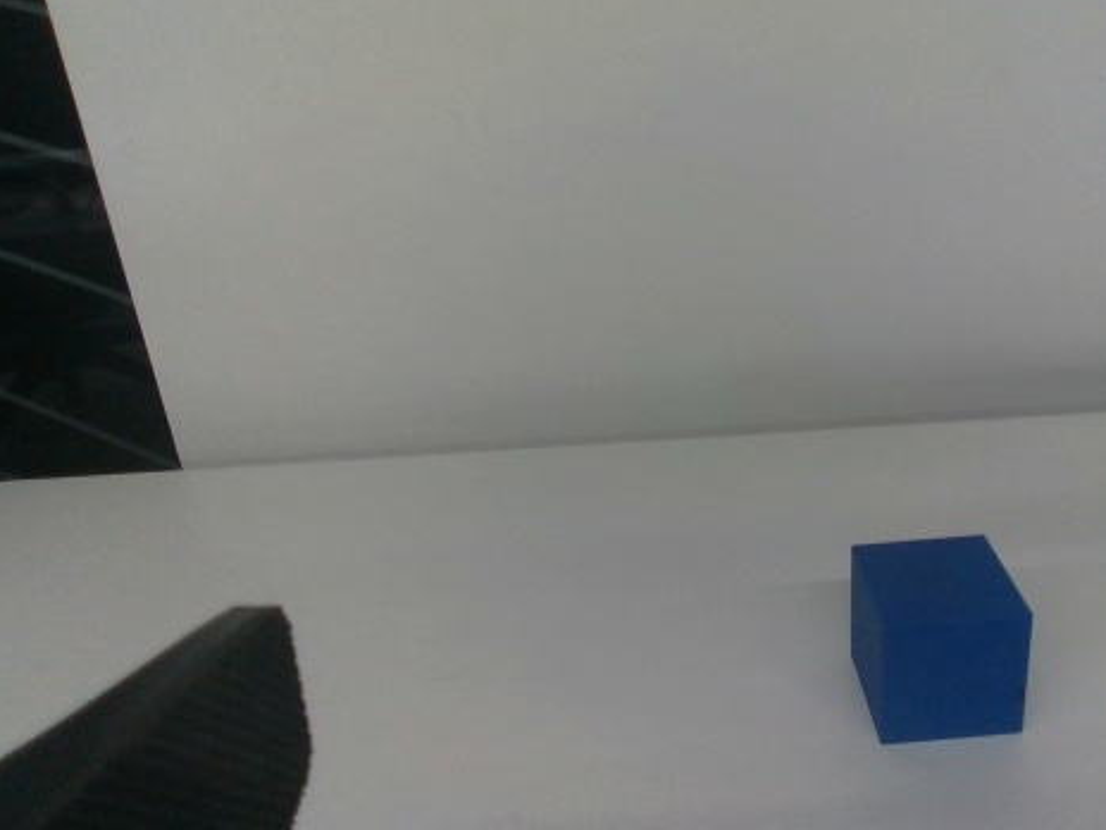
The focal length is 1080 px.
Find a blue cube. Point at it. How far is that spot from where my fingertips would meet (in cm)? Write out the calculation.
Where the fingertips would meet: at (725, 665), depth ≈ 11.9 cm
Blue cube: at (940, 635), depth ≈ 35.6 cm
Forward = object depth - fingertip depth = 35.6 - 11.9 = 23.7 cm
Right of the fingertips ≈ 7.8 cm
Down from the fingertips ≈ 4.7 cm
Total distance = √(forward² + right² + down²) = √(23.7² + 7.8² + 4.7²) = 25.4 cm
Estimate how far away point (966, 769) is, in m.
0.364
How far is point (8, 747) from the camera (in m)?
0.399
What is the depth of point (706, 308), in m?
0.613
